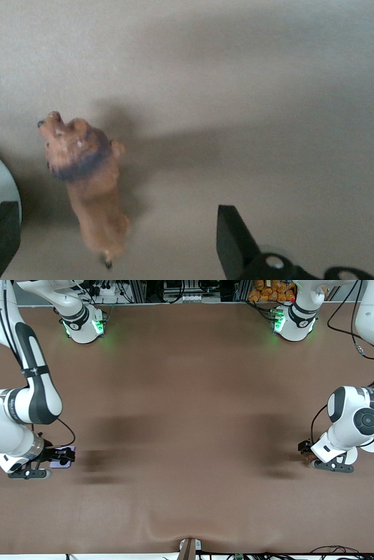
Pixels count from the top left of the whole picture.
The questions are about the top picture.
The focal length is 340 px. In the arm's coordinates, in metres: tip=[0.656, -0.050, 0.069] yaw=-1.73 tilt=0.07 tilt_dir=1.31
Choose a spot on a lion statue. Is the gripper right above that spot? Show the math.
Lion statue: pixel (87, 190)
Spot straight below the gripper: (132, 175)
Gap right in the picture ≈ -0.019 m
Gap up in the picture ≈ 0.011 m, ignoring height (the point only appears below the landing spot because of the viewpoint)
Picture right, in the arm's axes = (cos(yaw), sin(yaw)) = (cos(-1.73), sin(-1.73)) = (-0.159, -0.987)
Picture up, in the arm's axes = (-sin(yaw), cos(yaw)) = (0.987, -0.159)
Move = gap right × picture right + gap up × picture up = -0.019 × (-0.159, -0.987) + 0.011 × (0.987, -0.159) = (0.014, 0.017) m
Target = tip + move = (0.656, -0.050) + (0.014, 0.017) = (0.670, -0.033) m
Length of the move = √(0.014² + 0.017²) = 0.022 m
Lined up (within 0.02 m)? 0.022 ≥ 0.02, so no
